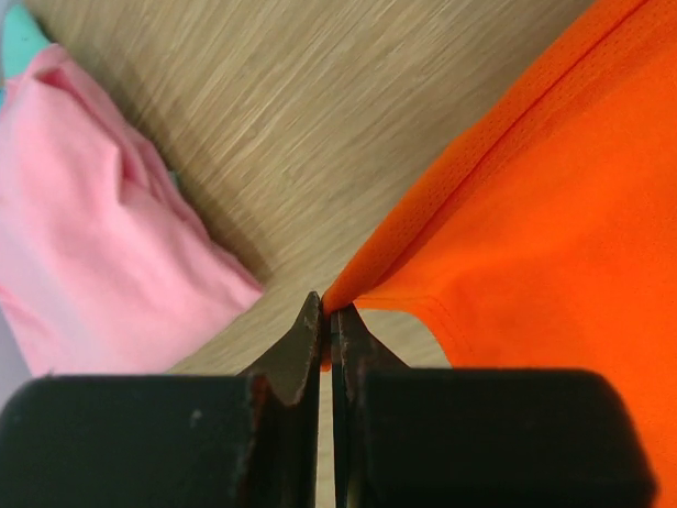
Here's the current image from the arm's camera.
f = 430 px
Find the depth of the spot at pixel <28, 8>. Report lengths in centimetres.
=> 32.6
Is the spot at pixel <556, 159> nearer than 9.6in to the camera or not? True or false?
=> true
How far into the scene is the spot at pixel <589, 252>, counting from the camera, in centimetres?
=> 17.6
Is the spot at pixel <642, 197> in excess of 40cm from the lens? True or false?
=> false
